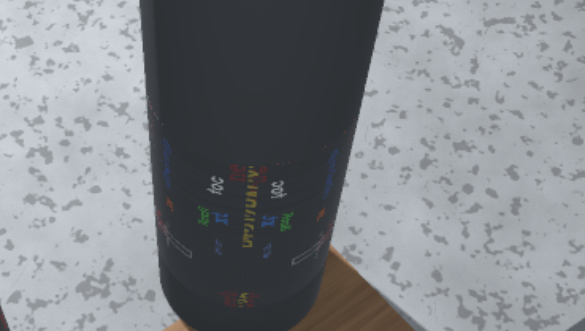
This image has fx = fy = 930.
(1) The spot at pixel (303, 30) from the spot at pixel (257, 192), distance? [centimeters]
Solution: 8.8 cm
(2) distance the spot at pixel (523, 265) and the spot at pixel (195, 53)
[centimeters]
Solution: 27.8 cm
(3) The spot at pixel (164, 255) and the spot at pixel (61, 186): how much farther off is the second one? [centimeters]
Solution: 7.6 cm
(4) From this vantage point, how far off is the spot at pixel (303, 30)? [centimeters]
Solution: 29.7 cm
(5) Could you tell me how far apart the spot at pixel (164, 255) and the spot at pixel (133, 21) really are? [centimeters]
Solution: 21.2 cm
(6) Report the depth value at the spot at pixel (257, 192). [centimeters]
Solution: 36.6 cm
